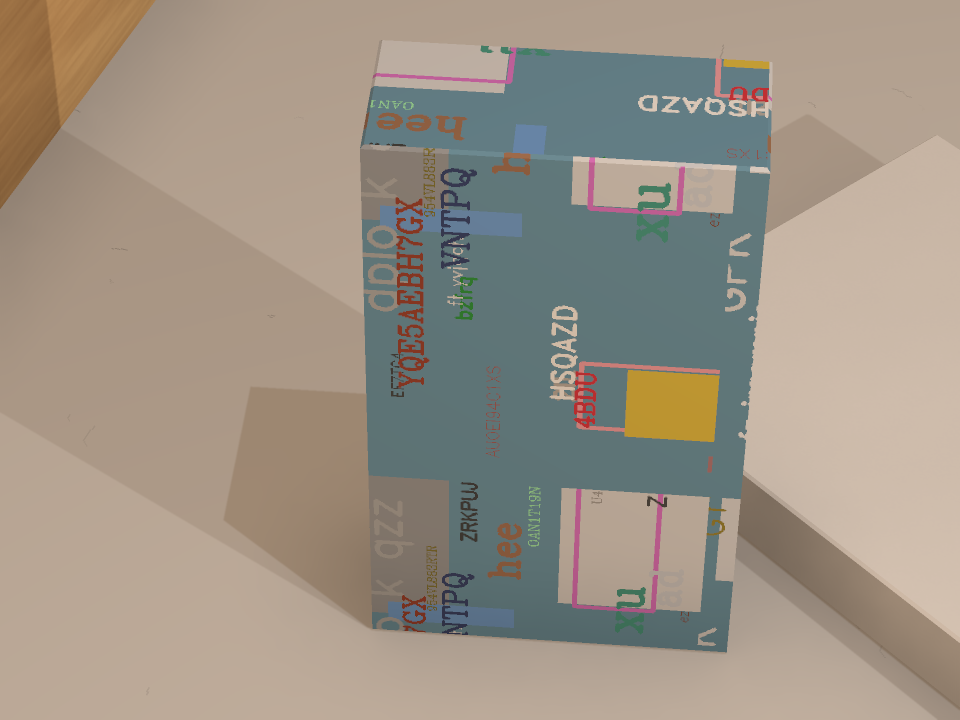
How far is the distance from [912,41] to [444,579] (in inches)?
11.83

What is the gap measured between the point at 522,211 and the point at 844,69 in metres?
0.31

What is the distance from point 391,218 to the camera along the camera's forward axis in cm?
70.4

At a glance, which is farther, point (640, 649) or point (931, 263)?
point (931, 263)

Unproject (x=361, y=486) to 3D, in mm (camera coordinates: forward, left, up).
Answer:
(839, 33, -35)

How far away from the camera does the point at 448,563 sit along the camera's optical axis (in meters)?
0.78

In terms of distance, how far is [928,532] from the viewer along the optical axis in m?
0.80

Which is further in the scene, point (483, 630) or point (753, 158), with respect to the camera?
point (483, 630)

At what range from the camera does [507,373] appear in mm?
734

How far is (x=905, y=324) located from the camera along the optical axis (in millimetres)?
854

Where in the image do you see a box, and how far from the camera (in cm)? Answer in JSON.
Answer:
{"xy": [560, 338], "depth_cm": 72.5}

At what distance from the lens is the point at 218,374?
872 mm

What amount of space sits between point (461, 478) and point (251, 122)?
23.4 centimetres

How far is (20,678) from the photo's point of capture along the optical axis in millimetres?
787

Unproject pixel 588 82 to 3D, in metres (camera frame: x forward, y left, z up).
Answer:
(0.708, -0.025, 0.064)

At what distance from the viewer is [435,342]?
729 mm

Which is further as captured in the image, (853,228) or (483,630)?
(853,228)

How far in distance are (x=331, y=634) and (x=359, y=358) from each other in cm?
10.7
